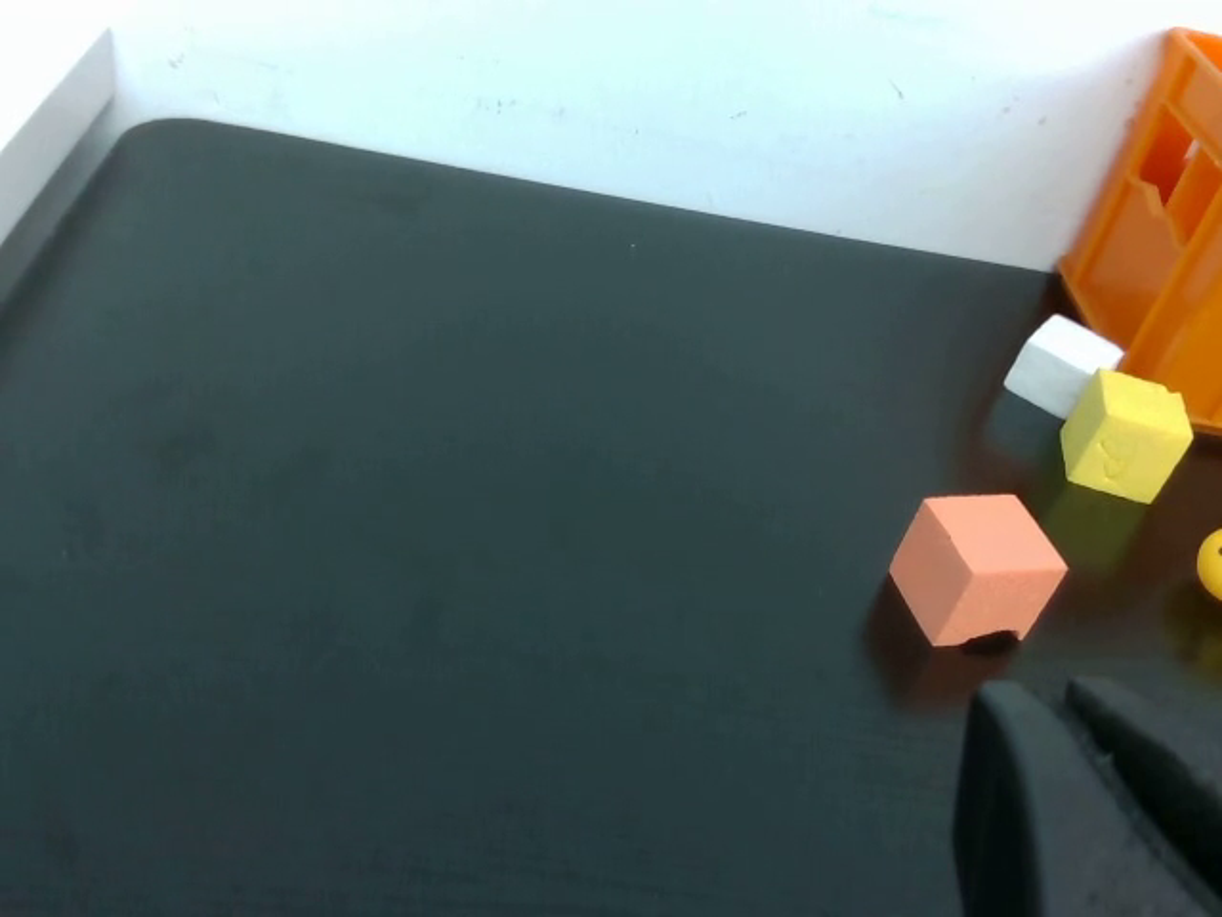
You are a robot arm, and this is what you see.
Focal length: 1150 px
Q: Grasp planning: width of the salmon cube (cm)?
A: 5.2 centimetres.
